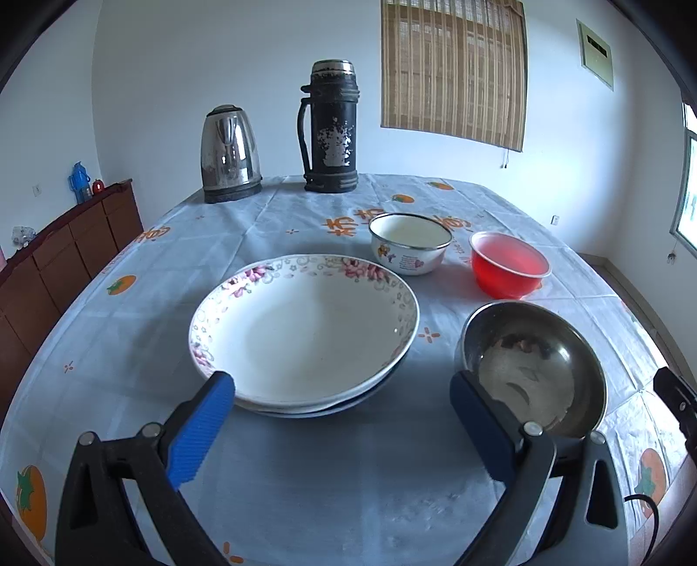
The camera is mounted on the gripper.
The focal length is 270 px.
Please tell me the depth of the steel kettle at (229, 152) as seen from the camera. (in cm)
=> Close to 53.3 centimetres.
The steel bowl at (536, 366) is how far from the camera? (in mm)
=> 168 millimetres.
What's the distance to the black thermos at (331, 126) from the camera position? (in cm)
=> 50.2 centimetres, roughly.
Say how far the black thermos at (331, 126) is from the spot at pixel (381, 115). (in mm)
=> 1383 millimetres
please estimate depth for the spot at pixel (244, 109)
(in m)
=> That's 1.449 metres.
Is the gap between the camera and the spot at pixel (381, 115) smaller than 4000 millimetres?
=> yes
